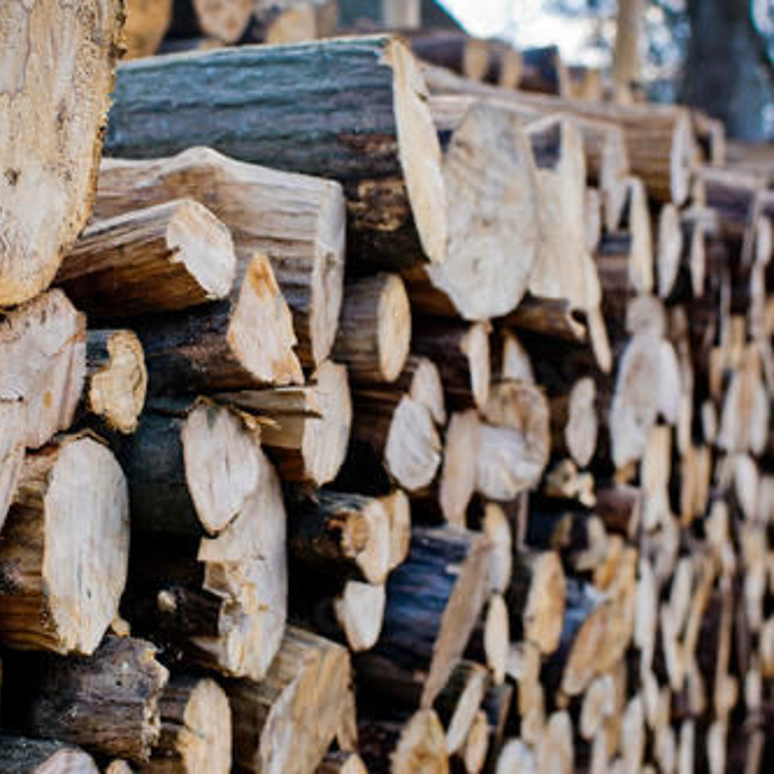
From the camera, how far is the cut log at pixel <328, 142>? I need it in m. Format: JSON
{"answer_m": 1.4}
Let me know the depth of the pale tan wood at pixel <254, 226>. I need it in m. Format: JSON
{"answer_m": 1.3}
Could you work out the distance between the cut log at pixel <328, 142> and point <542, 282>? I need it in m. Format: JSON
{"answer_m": 0.4}
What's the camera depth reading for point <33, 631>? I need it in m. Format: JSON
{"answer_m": 1.1}
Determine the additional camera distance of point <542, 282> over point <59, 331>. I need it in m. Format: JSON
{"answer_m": 0.6}
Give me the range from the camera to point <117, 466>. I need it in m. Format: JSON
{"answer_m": 1.2}
